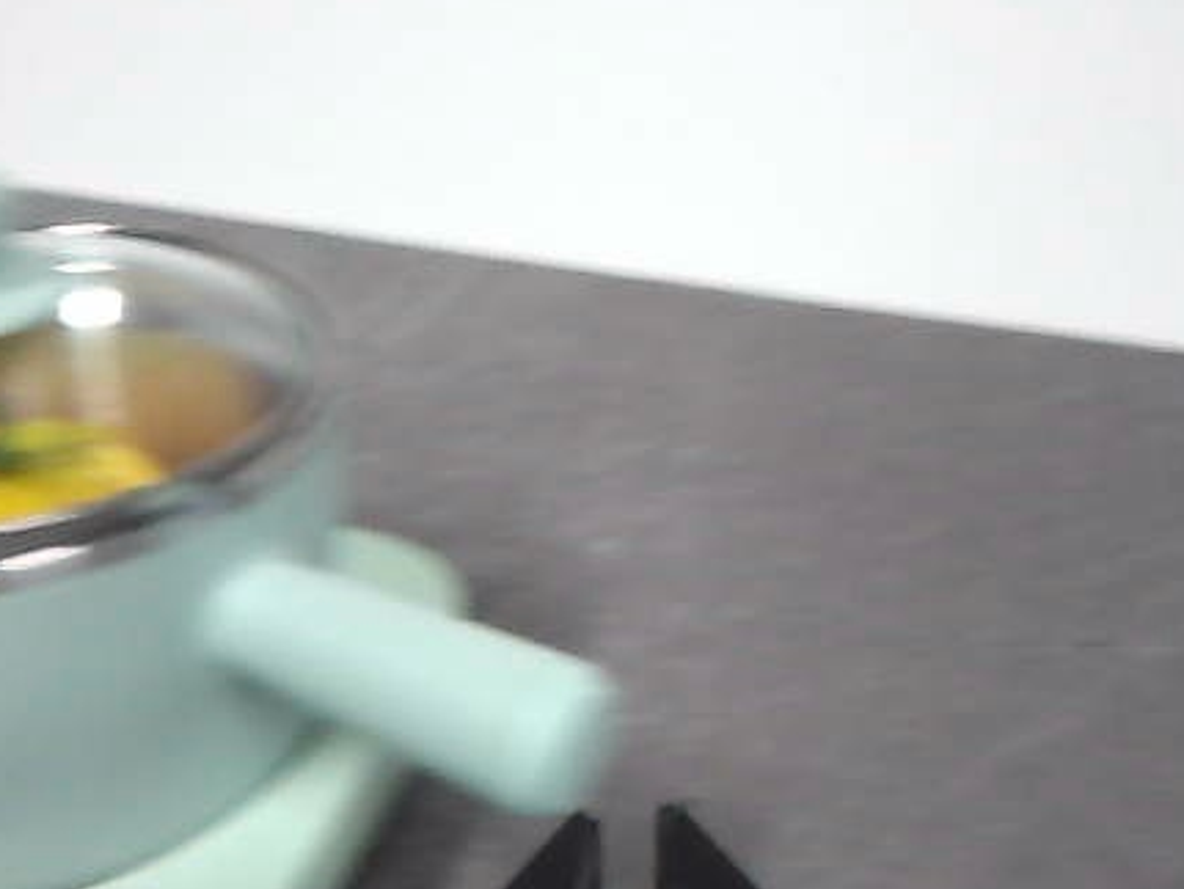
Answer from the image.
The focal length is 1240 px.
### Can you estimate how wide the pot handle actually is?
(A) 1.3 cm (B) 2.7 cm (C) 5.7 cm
(B) 2.7 cm

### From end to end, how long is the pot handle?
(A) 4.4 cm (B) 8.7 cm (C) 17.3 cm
(B) 8.7 cm

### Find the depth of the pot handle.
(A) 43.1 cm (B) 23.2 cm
(B) 23.2 cm

